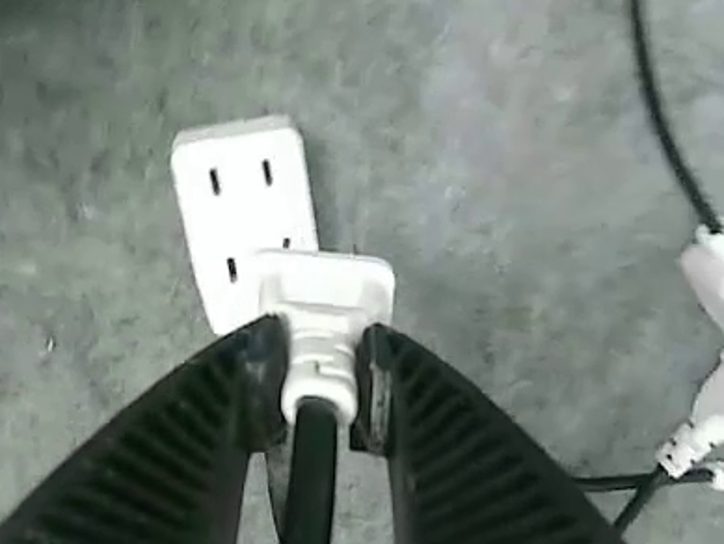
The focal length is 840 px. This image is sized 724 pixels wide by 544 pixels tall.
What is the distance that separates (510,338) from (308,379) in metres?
0.126

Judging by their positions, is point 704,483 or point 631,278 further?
point 704,483

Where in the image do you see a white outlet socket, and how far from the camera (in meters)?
(244, 204), 0.193 meters

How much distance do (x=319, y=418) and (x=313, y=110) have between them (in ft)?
0.359

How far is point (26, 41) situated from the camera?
0.193 metres

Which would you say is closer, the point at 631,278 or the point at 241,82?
the point at 241,82

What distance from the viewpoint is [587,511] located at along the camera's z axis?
92mm

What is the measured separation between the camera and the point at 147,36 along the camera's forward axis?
198 mm

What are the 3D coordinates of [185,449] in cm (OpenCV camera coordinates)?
(-2.1, 2.1, 10.3)

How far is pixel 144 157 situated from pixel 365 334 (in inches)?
3.91

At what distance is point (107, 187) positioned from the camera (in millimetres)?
207

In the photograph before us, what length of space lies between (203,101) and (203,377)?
0.107m

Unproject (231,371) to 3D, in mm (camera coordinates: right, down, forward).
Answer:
(-18, 14, 119)

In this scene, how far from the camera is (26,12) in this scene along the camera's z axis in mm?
191

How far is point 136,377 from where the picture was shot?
224mm

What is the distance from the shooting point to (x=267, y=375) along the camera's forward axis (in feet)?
0.396

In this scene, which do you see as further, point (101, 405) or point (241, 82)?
point (101, 405)

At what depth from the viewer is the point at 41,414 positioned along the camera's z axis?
0.223 meters

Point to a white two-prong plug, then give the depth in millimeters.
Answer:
(321,302), 139 millimeters
